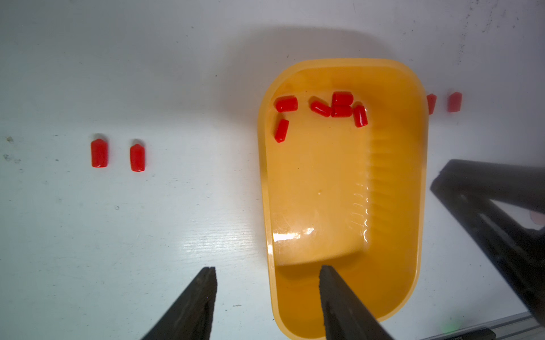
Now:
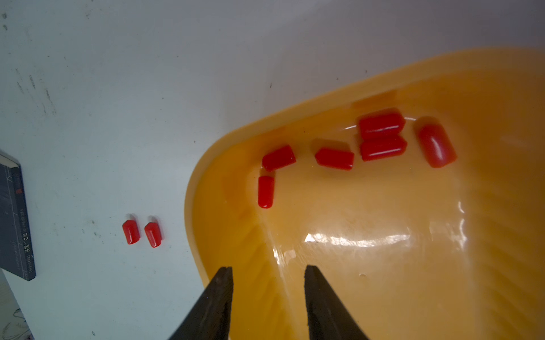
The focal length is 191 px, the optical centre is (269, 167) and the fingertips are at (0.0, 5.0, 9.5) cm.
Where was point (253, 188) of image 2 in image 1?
[269, 125]
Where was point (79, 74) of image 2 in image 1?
out of view
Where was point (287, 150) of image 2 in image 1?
[294, 100]
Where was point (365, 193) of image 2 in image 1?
[328, 138]
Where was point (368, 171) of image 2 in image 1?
[332, 124]
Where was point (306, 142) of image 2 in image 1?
[306, 97]
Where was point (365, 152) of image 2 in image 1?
[334, 113]
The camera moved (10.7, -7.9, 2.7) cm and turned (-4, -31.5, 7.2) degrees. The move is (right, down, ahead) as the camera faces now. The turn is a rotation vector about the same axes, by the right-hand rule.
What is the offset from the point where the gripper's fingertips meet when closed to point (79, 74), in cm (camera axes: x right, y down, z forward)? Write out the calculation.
Same point in image 1: out of view, so can't triangulate
Estimated depth ≈ 18.7 cm
Right of the camera ≈ -18.7 cm
Down from the camera ≈ -8.6 cm
Offset = (right, down, depth) − fingertips = (-18.7, -8.6, 18.7) − (0.0, 5.0, 9.5) = (-18.7, -13.6, 9.2) cm
Between the fingers? no
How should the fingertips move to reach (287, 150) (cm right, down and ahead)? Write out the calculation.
Same point in image 1: (294, 100)
Lens distortion: small
Corrected for the turn = (294, 100) rotated by (4, 31.5, -7.2) degrees = (412, 53)
Parallax in x = 412 − 287 = 125 px
Pixels from centre = 412 − 269 = 143 px
Depth = (focal length × move right − pixels from centre × move ahead) / parallax = (191 × 10.7 − 143 × 2.7) / 125 = (2043.7 − 386.1) / 125 = 1657.6 / 125 = 13.3 cm
Right of the camera = (x − centre x) × depth / focal length = (287 − 269) × 13.3 / 191 = 1.3 cm
Down from the camera = (y − centre y) × depth / focal length = (150 − 167) × 13.3 / 191 = -1.2 cm
Offset = (right, down, depth) − fingertips = (1.3, -1.2, 13.3) − (0.0, 5.0, 9.5) = (1.3, -6.2, 3.8) cm
Between the fingers? no
